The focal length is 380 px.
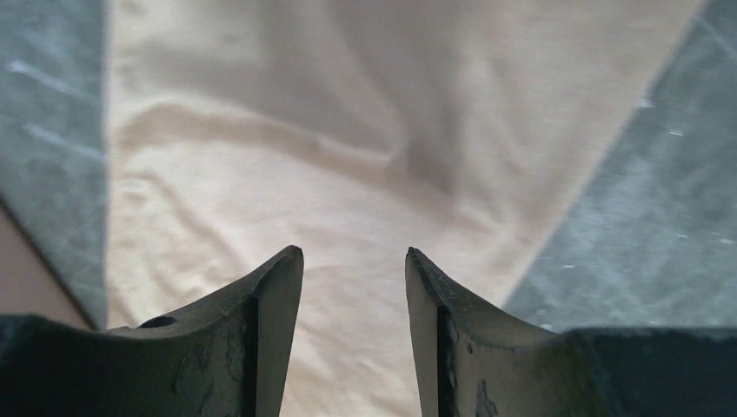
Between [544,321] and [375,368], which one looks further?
[375,368]

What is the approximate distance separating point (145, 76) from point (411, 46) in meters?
0.148

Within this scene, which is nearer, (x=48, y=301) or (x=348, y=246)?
(x=348, y=246)

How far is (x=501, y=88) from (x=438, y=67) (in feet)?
0.090

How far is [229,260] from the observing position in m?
0.240

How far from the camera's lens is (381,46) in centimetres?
16.1

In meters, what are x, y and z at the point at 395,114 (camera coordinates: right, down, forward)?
(0.013, -0.044, 0.171)

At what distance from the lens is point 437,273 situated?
0.372 ft

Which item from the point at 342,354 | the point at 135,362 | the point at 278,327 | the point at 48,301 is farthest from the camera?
the point at 48,301

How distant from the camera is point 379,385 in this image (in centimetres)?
24.3

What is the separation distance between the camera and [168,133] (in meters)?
0.215

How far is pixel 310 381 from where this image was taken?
261 millimetres

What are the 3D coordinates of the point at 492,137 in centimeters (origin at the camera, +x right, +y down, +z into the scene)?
(5.4, -3.2, 16.2)

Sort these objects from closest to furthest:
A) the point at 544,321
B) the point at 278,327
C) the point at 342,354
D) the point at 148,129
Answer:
the point at 278,327 → the point at 544,321 → the point at 148,129 → the point at 342,354

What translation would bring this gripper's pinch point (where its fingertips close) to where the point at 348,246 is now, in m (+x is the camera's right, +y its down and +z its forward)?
(-0.005, 0.002, 0.058)

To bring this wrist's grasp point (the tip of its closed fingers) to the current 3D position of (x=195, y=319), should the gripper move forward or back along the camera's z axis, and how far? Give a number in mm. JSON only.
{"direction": "back", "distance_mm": 71}

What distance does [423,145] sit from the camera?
0.566 ft

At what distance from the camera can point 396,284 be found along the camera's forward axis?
0.680 ft

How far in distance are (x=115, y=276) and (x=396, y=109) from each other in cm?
25.4

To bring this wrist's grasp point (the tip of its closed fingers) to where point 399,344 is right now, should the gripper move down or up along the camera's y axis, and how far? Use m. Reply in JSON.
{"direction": "down", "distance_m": 0.062}

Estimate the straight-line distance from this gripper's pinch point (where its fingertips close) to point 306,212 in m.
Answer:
0.066

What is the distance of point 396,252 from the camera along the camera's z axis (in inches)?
7.85

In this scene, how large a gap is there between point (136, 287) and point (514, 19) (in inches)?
11.82

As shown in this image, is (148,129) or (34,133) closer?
(148,129)

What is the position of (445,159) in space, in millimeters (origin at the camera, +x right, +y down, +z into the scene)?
(36, -24, 172)

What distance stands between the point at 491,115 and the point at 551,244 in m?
0.066

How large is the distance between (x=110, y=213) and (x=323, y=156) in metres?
0.171
